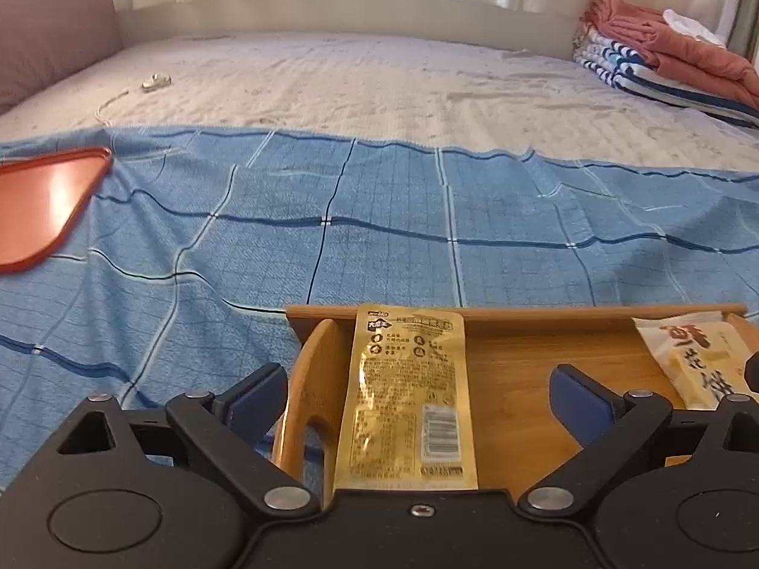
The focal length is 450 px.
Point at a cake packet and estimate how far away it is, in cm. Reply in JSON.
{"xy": [695, 362], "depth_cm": 25.3}
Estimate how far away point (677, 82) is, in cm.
98.1
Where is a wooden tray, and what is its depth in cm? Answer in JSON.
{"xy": [545, 356], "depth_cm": 28.0}
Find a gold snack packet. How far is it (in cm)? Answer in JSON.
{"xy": [407, 398], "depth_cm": 22.5}
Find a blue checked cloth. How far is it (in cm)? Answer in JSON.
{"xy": [425, 218], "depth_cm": 40.5}
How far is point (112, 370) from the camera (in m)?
0.220
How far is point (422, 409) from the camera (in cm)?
22.1
